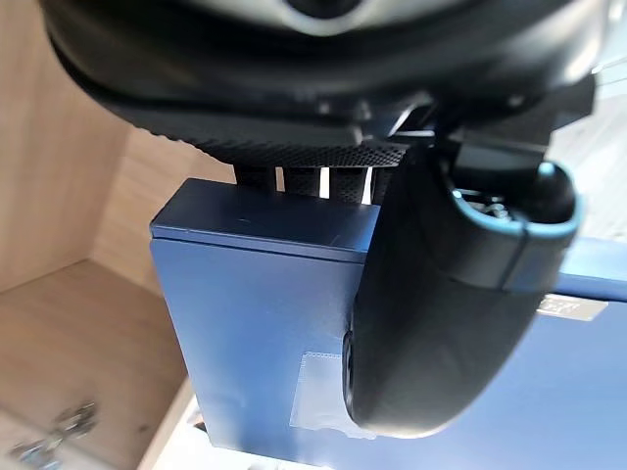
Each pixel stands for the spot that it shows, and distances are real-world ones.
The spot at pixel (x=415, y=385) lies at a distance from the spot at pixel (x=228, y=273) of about 74 mm.
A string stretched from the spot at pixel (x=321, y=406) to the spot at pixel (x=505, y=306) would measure 164 mm.
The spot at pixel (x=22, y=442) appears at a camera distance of 351 mm.
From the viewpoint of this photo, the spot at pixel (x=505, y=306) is 47 mm away.
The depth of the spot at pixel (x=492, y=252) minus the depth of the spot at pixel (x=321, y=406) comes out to -139 mm.
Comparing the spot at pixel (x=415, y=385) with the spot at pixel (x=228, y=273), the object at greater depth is the spot at pixel (x=228, y=273).
